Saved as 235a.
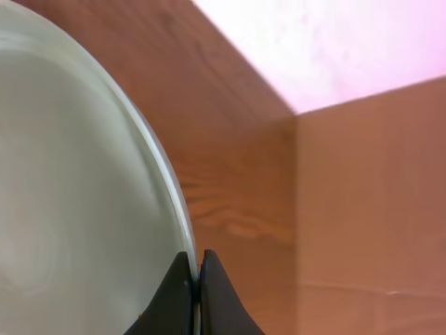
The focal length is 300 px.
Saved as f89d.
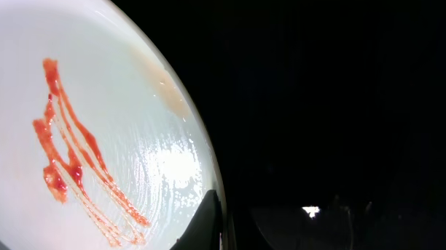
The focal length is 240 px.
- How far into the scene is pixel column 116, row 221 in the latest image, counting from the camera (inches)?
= 5.0
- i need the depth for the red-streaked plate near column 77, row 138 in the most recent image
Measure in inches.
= 4.7
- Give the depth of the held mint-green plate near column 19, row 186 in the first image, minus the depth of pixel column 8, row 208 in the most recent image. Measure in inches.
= -1.3
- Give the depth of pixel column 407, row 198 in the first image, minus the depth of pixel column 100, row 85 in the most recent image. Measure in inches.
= 19.4
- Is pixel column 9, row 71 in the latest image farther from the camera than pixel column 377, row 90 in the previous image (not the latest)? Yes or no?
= No.
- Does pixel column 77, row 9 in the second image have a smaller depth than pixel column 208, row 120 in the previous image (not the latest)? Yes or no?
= Yes.
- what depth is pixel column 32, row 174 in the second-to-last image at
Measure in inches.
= 4.4
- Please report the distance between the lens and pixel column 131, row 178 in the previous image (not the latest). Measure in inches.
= 4.2
